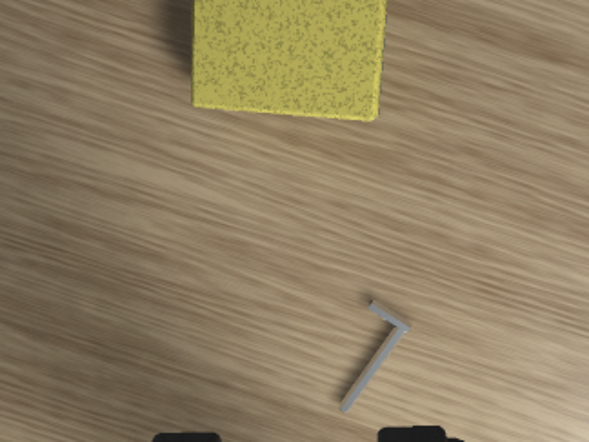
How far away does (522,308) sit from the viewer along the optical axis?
37.2 cm

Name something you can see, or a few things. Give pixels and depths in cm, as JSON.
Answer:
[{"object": "sponge", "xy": [288, 50], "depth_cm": 33.7}, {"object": "hex key", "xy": [379, 355], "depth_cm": 38.8}]

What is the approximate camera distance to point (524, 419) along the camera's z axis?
1.265 ft

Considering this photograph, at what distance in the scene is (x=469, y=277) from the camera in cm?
37.4

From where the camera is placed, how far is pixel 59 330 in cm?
43.2

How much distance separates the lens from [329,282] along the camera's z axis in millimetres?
391

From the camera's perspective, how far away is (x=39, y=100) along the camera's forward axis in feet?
1.320

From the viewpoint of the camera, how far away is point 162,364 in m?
0.424
